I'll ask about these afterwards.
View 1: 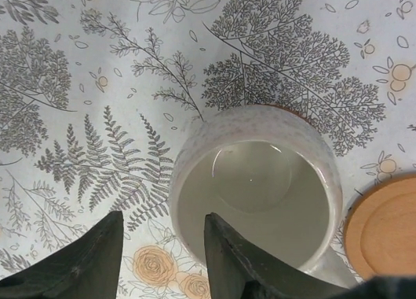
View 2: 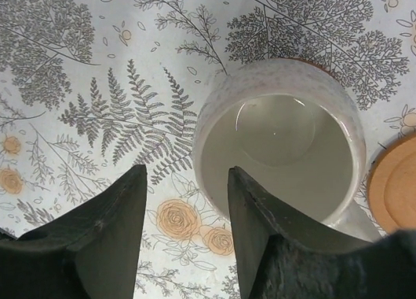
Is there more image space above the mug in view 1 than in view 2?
Yes.
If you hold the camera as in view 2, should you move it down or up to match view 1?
Up.
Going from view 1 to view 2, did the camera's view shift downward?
Yes.
